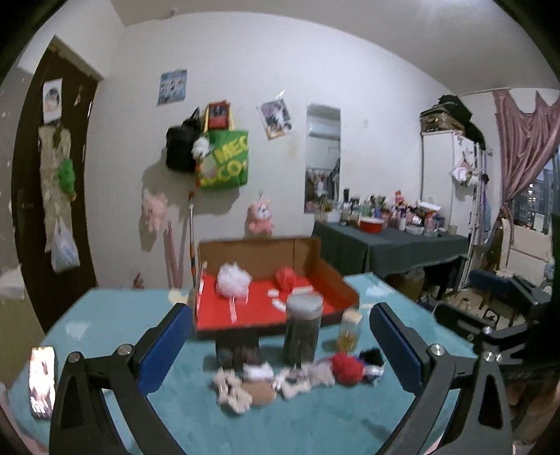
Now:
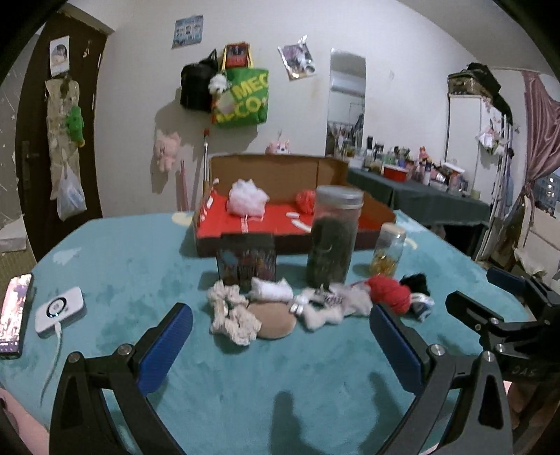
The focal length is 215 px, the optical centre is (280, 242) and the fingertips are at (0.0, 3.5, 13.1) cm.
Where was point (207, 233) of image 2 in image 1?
[204, 323]
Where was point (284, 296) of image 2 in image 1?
[267, 377]
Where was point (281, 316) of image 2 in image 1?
[265, 392]
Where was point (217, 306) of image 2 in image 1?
[220, 387]
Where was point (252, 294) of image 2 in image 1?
[244, 376]
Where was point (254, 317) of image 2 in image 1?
[247, 394]
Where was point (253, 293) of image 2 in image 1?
[245, 376]
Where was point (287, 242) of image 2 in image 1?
[268, 329]
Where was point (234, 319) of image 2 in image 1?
[234, 396]
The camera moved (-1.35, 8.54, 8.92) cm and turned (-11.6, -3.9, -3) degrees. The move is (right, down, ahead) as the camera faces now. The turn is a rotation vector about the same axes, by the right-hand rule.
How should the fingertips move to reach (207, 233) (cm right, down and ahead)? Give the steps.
Match in image 1: (204, 323)
Lens distortion: too large to triangulate
Estimated depth ≈ 34.9 cm
Right of the camera ≈ -12.3 cm
Down from the camera ≈ -1.6 cm
From the fingertips = (right, down, depth) − fingertips = (-12.3, -1.6, 34.9) − (0.0, 3.5, 13.1) = (-12.3, -5.1, 21.8) cm
Between the fingers? no
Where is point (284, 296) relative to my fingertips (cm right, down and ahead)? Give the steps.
Match in image 1: (267, 377)
Lens distortion: too large to triangulate
Estimated depth ≈ 23.5 cm
Right of the camera = (x − centre x) × depth ÷ focal length = (284 − 280) × 23.5 ÷ 215 = 0.4 cm
Down from the camera = (y − centre y) × depth ÷ focal length = (296 − 242) × 23.5 ÷ 215 = 5.9 cm
From the fingertips = (right, down, depth) − fingertips = (0.4, 5.9, 23.5) − (0.0, 3.5, 13.1) = (0.4, 2.4, 10.4) cm
Between the fingers? no
